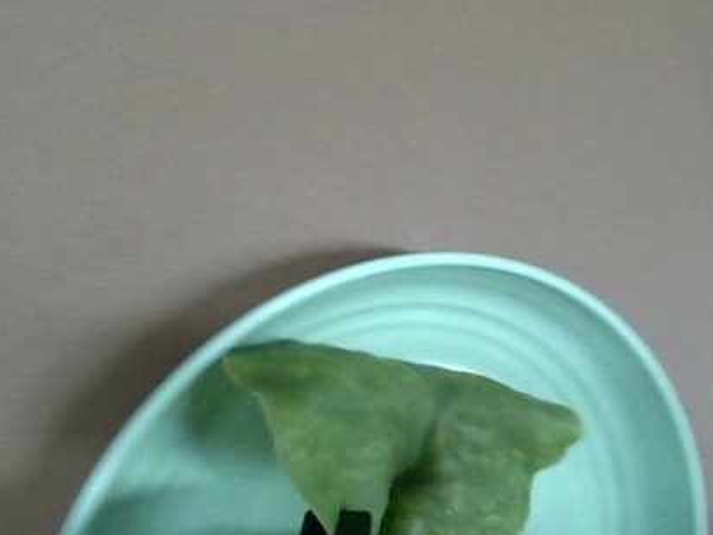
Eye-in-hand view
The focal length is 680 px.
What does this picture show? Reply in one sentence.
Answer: A green, leaf-like object with a folded shape sits on a round mint green plate, with dark gripper tips at the bottom edge.
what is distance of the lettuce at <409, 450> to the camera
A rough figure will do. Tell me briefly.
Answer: 159 mm.
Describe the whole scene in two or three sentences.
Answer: A mint green plate with ringed ridges rests on a plain greyish-brown surface, partly cut off by the bottom of the photo. On it is a folded green object that looks like a lettuce leaf, and the dark tips of a gripper show at the bottom edge. The plate casts a soft shadow to its left.
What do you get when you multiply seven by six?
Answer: Seven multiplied by six is forty-two.
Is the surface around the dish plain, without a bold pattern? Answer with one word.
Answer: Yes
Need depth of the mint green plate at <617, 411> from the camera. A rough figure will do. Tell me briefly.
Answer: 211 mm, roughly.
